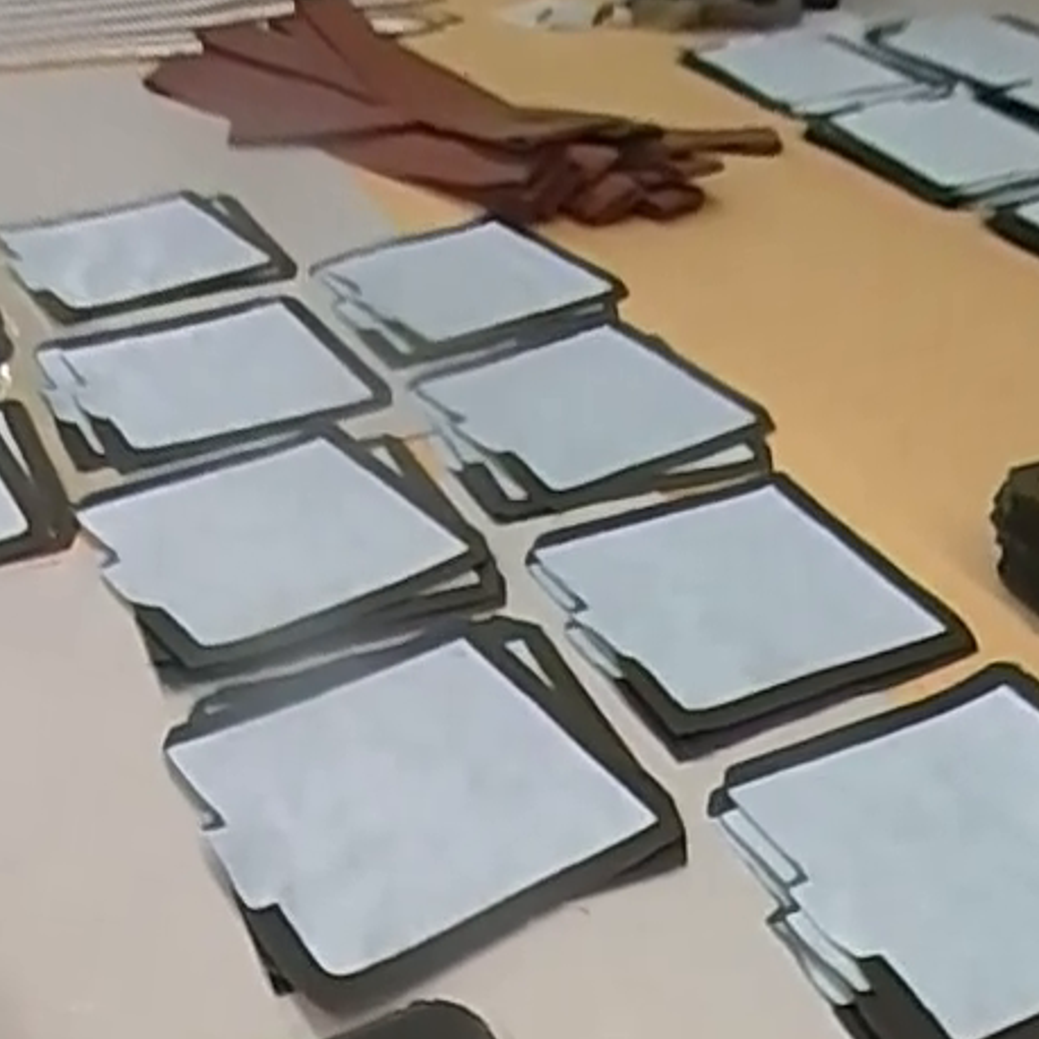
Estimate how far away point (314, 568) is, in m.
0.522
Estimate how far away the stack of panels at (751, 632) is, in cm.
50.7
